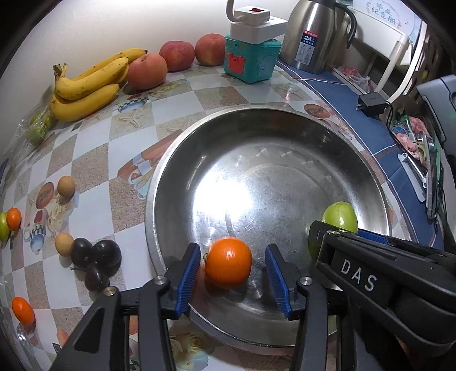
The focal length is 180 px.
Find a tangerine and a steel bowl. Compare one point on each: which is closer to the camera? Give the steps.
Tangerine: pixel (228, 258), depth ≈ 10.6 cm
Steel bowl: pixel (254, 174), depth ≈ 17.3 cm
Compare the depths: 10.6 < 17.3
Closer: tangerine
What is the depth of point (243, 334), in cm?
9.1
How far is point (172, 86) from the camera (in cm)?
23.6
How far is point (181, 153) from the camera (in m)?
0.145
